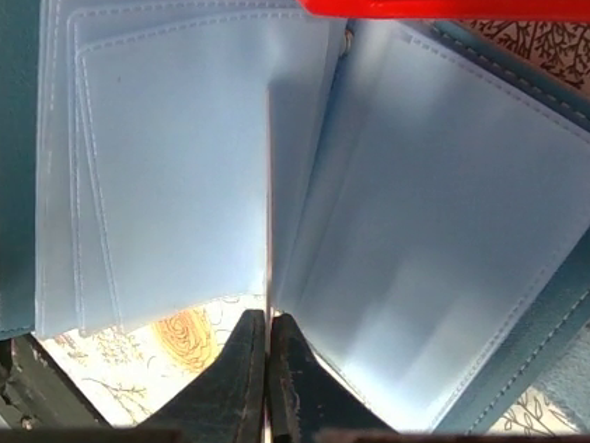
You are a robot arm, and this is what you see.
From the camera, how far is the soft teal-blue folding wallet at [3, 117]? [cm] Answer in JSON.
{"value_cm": 11.3}

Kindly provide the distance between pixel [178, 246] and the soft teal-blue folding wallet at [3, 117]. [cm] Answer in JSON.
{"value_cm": 5.5}

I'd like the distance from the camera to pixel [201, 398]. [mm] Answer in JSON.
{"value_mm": 88}

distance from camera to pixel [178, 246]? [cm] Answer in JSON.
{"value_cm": 15.5}

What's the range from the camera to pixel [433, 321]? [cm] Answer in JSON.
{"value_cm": 14.2}

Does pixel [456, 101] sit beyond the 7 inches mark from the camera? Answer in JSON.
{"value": false}

